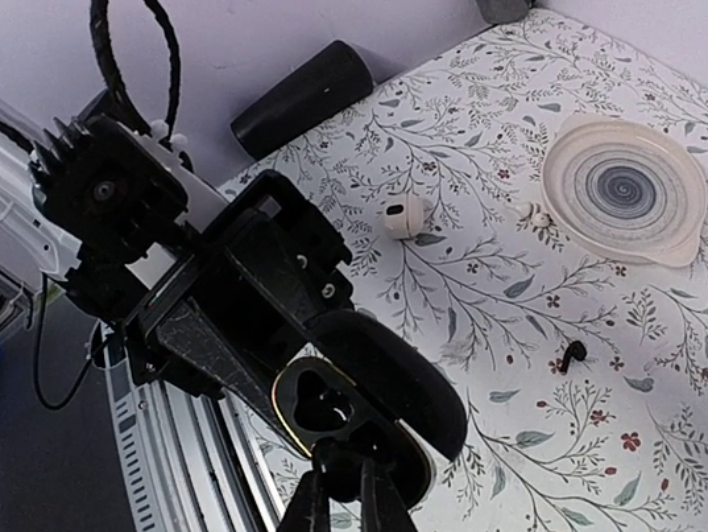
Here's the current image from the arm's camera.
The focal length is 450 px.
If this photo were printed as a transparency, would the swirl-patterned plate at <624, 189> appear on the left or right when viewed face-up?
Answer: Right
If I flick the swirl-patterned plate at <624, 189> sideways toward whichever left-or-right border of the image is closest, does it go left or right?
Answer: Right
